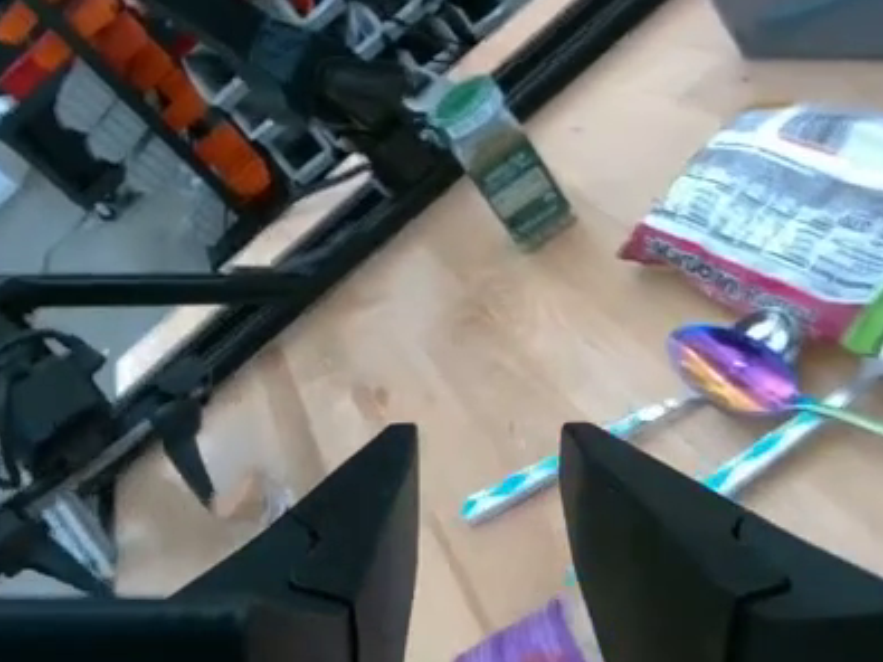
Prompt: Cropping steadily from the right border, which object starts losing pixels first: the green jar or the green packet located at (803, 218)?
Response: the green packet

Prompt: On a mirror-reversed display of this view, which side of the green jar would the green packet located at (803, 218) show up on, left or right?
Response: left

